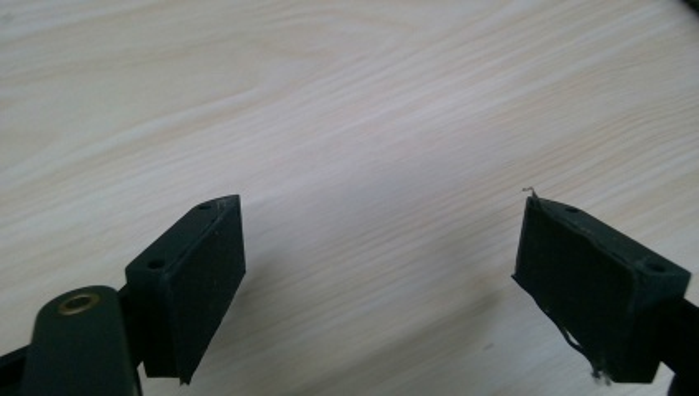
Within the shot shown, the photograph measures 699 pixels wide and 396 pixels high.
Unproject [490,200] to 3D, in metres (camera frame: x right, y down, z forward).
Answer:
(0.049, 0.001, 0.123)

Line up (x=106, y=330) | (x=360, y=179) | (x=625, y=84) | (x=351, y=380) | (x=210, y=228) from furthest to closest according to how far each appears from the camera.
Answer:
(x=625, y=84) → (x=360, y=179) → (x=351, y=380) → (x=210, y=228) → (x=106, y=330)

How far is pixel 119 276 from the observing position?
0.109 metres

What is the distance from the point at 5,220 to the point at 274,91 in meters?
0.098

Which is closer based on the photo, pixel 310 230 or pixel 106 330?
pixel 106 330

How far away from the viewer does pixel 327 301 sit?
0.358ft

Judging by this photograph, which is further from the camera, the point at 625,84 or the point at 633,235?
the point at 625,84

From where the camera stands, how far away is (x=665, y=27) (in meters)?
0.159

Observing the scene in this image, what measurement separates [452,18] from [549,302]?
0.418 ft

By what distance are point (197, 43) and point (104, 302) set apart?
0.120 meters

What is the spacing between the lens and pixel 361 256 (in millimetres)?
115

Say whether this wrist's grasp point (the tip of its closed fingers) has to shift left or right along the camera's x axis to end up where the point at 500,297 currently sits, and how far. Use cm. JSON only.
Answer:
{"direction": "right", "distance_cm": 3.7}

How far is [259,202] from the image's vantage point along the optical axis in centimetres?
12.1

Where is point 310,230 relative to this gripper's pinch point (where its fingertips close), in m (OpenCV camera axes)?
(-0.022, 0.003, 0.004)

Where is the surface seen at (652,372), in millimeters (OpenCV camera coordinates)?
(56, 32, 66)

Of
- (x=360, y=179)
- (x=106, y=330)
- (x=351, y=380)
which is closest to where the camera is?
(x=106, y=330)

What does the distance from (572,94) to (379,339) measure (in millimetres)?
122

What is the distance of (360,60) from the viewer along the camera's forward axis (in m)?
0.146

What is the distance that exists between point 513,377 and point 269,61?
139mm

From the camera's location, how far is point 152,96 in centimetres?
13.5

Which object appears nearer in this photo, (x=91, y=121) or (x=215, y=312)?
(x=215, y=312)

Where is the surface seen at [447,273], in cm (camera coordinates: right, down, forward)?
(3.1, 2.4, 11.3)

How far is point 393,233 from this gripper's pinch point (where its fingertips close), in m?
0.008

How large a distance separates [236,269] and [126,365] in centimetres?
4.2

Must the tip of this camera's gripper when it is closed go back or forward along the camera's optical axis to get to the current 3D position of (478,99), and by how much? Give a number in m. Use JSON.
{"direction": "forward", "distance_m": 0.027}

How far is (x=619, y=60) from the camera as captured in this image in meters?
0.151

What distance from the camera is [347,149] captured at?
0.129 meters
